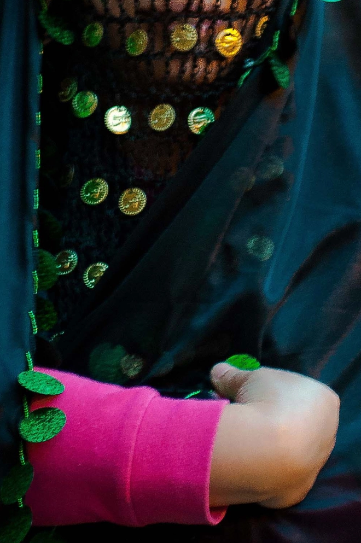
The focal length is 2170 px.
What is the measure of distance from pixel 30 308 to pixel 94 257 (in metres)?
0.31

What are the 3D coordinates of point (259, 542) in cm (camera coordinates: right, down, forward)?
(9, 32, 258)

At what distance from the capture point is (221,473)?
7.80 ft

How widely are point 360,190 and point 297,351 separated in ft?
0.89

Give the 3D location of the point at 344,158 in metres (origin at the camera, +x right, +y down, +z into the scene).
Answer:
(0.22, -0.15, 2.90)

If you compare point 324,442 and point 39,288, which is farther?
point 39,288

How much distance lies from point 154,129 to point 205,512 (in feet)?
2.42

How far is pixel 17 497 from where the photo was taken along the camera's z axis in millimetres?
2494

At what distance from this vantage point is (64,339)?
2838 mm

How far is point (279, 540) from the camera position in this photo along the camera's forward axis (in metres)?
2.57

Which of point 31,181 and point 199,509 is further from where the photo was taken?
point 31,181

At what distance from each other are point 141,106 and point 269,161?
0.26 meters

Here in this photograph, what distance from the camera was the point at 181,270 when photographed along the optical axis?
8.86ft

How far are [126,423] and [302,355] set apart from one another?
34cm

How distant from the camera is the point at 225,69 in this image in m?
2.95

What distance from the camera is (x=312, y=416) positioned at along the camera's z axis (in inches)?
96.6

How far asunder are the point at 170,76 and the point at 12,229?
344 mm

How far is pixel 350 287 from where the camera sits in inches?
109

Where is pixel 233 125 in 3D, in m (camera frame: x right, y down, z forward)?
(0.07, -0.19, 2.84)

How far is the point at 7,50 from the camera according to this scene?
9.54ft
